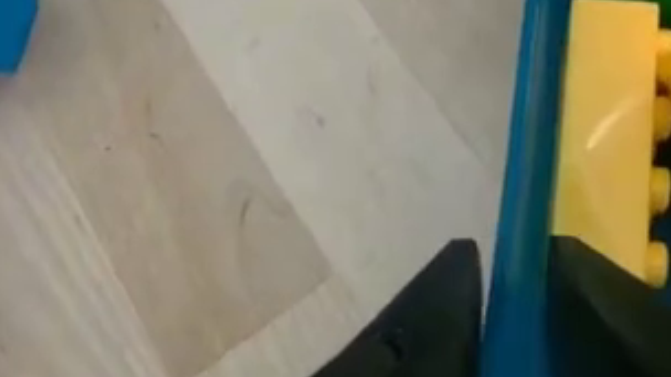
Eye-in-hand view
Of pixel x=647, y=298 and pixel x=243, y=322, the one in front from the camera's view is pixel x=647, y=298.
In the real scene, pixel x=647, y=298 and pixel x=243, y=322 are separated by 4.9 inches, point to point.
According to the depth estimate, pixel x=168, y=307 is 7.6 inches from the camera.
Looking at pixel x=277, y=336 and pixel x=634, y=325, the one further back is pixel x=277, y=336.
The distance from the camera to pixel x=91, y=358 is 7.7 inches.
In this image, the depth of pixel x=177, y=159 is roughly 8.0 inches.
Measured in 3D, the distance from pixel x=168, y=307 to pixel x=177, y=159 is 1.6 inches.
